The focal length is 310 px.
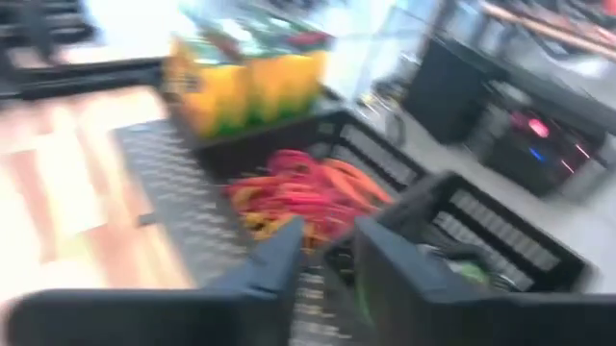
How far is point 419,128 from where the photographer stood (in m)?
2.397

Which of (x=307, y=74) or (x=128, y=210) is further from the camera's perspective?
(x=128, y=210)

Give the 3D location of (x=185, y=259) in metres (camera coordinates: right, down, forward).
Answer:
(-0.081, 0.057, 0.209)

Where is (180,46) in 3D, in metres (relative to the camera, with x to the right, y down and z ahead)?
(-0.095, -0.097, 0.235)

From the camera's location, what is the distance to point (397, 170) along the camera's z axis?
261 millimetres

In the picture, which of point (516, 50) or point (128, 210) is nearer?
point (128, 210)

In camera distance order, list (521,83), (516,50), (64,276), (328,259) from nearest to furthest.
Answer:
(328,259) < (64,276) < (521,83) < (516,50)

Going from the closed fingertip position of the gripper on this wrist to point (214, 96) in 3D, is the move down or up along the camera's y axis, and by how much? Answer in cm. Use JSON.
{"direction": "up", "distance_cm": 7.5}

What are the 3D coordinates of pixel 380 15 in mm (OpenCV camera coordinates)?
(942, -1993, 3875)

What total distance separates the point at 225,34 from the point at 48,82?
47.2cm

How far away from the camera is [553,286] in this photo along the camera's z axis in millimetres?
209

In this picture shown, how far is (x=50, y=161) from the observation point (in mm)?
419

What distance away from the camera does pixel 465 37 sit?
257.3 centimetres

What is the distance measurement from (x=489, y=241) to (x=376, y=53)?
3.515m

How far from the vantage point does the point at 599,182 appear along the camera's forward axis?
6.563 ft

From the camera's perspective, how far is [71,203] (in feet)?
1.244

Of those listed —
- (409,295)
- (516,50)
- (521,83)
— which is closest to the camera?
(409,295)

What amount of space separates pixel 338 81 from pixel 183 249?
106.08 inches

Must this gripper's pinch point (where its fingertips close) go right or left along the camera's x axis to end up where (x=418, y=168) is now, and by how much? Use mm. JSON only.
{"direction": "right", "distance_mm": 80}

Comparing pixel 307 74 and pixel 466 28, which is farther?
pixel 466 28

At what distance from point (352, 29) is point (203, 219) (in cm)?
407.1

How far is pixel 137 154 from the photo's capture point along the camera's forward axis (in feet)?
0.891

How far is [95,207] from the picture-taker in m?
0.381

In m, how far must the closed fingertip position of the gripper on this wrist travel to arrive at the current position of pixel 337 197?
0.139

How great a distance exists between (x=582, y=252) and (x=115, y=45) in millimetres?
2345

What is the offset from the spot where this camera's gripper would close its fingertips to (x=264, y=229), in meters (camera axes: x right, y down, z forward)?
(-0.041, 0.022, 0.120)

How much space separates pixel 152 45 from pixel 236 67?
0.615m
